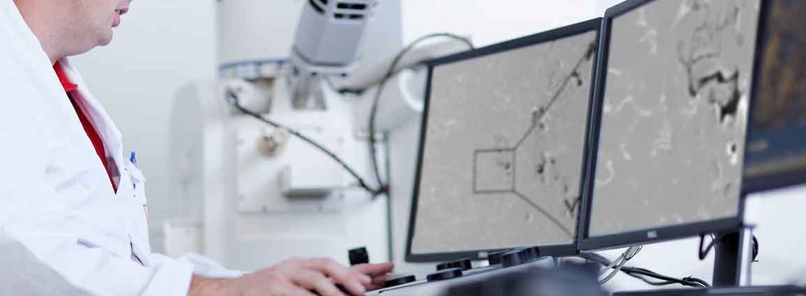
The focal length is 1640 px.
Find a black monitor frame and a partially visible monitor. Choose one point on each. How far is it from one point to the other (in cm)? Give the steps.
Black monitor frame: pixel (476, 54), depth ~ 260.2 cm
Partially visible monitor: pixel (506, 148), depth ~ 254.9 cm
Offset in the image plane ~ 15.5 cm
Depth offset = 260.2 - 254.9 = 5.3 cm
Straight-line distance = sqrt(offset in the image plane**2 + depth offset**2) = sqrt(15.5**2 + 5.3**2) = 16.4 cm
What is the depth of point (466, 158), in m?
2.606
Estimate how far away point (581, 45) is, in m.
2.421
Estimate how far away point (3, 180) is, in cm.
210.8
